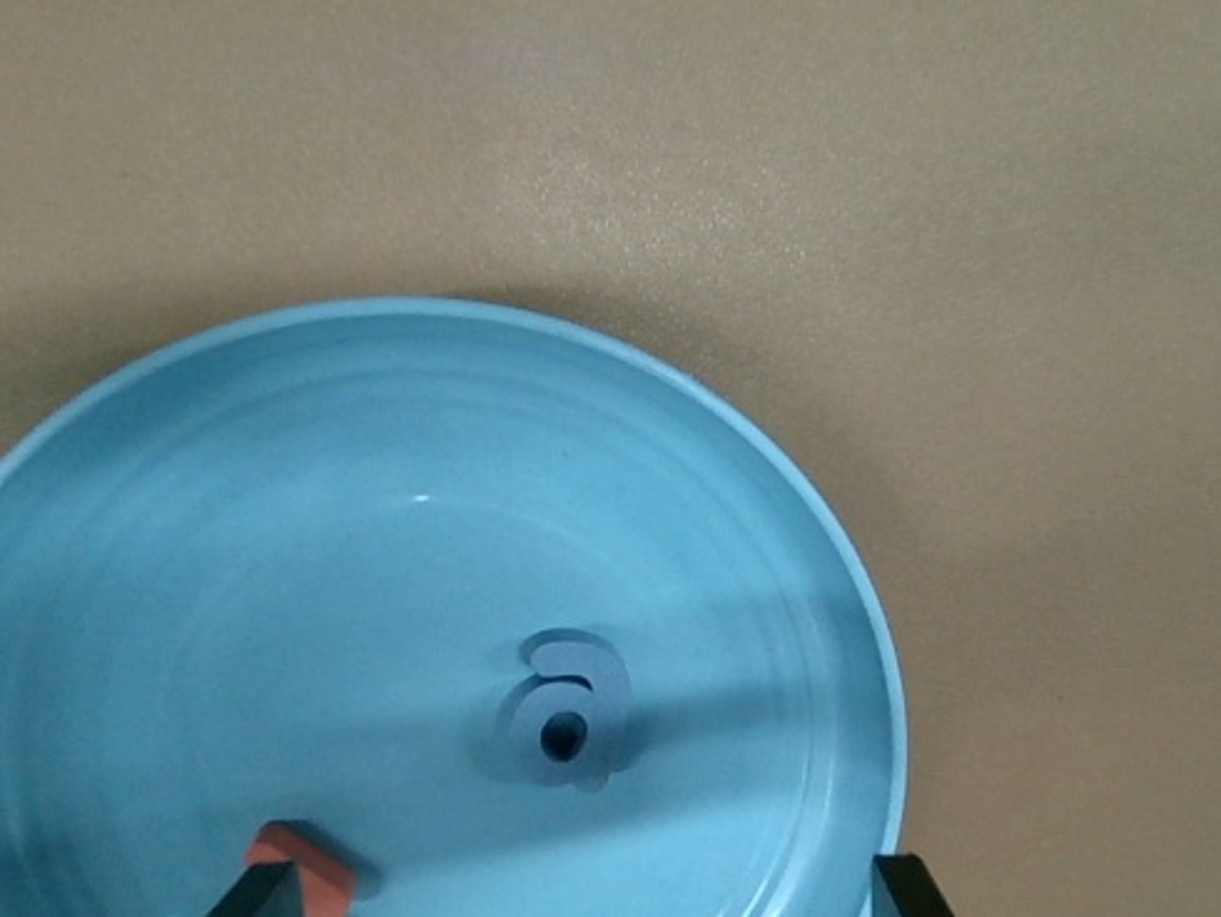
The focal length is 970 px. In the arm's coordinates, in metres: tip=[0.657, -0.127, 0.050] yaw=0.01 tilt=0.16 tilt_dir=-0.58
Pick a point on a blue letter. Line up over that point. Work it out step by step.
Blue letter: pixel (571, 716)
Going straight down, the gripper lands at: (573, 758)
Offset right in the image ≈ 0.000 m
Offset up in the image ≈ 0.008 m
Image right, in the arm's axes = (cos(yaw), sin(yaw)) = (cos(0.01), sin(0.01)) = (1.000, 0.010)
Image up, in the arm's axes = (-sin(yaw), cos(yaw)) = (-0.010, 1.000)
Move = offset right · image right + offset up · image up = 0.000 · (1.000, 0.010) + 0.008 · (-0.010, 1.000) = (0.000, 0.008) m
Goal = tip + move = (0.657, -0.127) + (0.000, 0.008) = (0.657, -0.119) m
Length of the move = √(0.000² + 0.008²) = 0.008 m
Lined up before moving (within 0.02 m)? 0.008 < 0.02, so yes
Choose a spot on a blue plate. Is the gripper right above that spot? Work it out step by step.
Blue plate: pixel (225, 569)
Going straight down, the gripper lands at: (573, 758)
Offset right in the image ≈ -0.069 m
Offset up in the image ≈ 0.044 m
Image right, in the arm's axes = (cos(yaw), sin(yaw)) = (cos(0.01), sin(0.01)) = (1.000, 0.010)
Image up, in the arm's axes = (-sin(yaw), cos(yaw)) = (-0.010, 1.000)
Move = offset right · image right + offset up · image up = -0.069 · (1.000, 0.010) + 0.044 · (-0.010, 1.000) = (-0.069, 0.043) m
Goal = tip + move = (0.657, -0.127) + (-0.069, 0.043) = (0.588, -0.084) m
Length of the move = √((-0.069)² + 0.043²) = 0.081 m
Lined up (within 0.02 m)? 0.081 ≥ 0.02, so no
